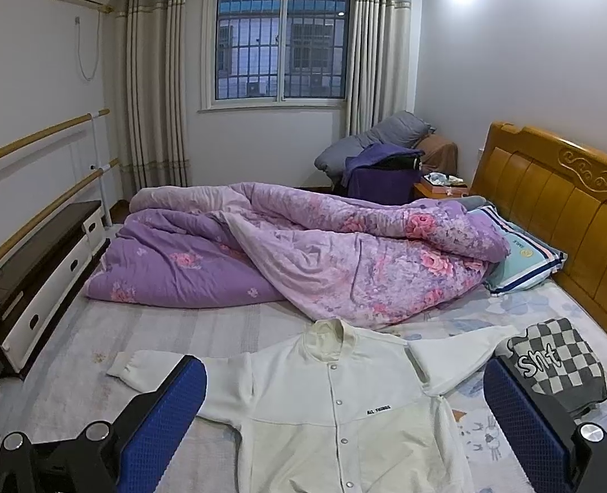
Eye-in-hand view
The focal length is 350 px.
Is the flat white snap-button jacket at (345, 423) nearer to the point the photo was taken from than the bed at (176, 327)? (Y/N)
=> Y
What's the depth to the point at (526, 114)?
=> It's roughly 157.2 centimeters from the lens.
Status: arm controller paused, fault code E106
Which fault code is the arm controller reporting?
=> The arm controller is reporting fault code E106.
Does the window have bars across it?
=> Yes, it has bars.
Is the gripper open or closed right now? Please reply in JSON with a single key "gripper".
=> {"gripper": "open"}
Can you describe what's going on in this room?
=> This is a bedroom with a large bed that has a carved wooden headboard, and a rumpled purple and pink floral quilt lies across it. A white jacket is spread out in front, between two dark gripper fingers with blue pads. Behind the bed there is a curtained window, with a purple cloth and a grey cushion piled near the corner.
Estimate how far from the lens the point at (123, 55) is.
=> About 263.6 centimeters from the camera.
